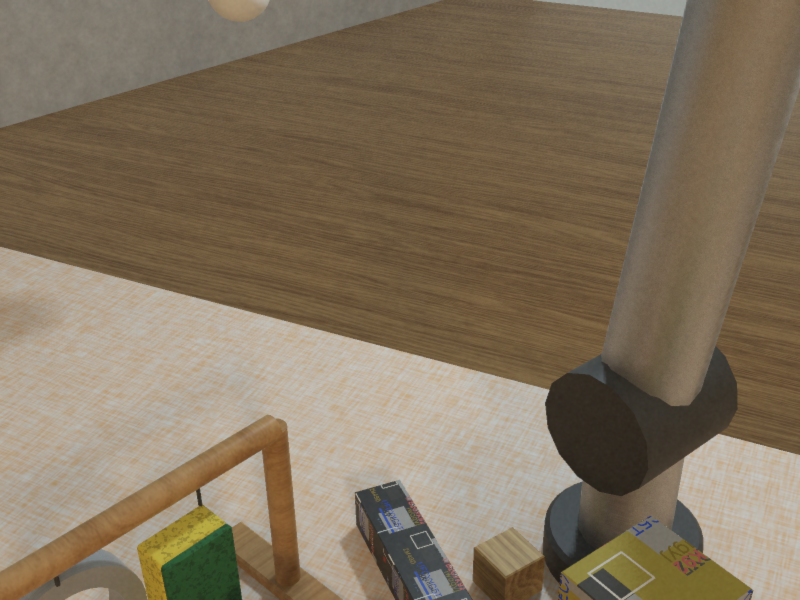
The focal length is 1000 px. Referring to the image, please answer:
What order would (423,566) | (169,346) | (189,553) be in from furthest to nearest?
(169,346), (423,566), (189,553)

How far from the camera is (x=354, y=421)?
1.002 m

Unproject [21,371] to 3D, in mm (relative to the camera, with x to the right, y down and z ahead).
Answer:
(-412, 78, 1084)

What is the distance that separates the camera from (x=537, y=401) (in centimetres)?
102.7

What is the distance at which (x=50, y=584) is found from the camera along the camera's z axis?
63.1cm

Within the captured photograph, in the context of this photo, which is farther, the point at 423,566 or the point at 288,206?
the point at 288,206

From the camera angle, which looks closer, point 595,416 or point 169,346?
point 595,416

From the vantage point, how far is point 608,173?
10.714 feet

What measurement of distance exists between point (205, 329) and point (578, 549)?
535mm

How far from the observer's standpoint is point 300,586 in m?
0.802

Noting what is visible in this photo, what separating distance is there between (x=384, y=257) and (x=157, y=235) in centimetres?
68.6

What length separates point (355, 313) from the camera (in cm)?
254.5

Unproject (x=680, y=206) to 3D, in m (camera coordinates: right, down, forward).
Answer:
(0.174, -0.058, 0.618)

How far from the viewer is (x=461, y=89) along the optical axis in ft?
13.040

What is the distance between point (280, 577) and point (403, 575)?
0.335ft

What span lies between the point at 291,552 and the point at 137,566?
148mm

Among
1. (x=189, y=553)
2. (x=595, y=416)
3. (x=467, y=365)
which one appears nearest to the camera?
(x=189, y=553)

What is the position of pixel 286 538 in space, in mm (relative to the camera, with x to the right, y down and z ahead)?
(-88, 186, 776)

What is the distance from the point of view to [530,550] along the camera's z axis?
79.4 cm

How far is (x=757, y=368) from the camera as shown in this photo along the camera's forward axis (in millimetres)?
2318

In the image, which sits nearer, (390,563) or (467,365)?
(390,563)

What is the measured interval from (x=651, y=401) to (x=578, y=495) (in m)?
0.184

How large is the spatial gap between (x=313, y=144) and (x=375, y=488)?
2.755m
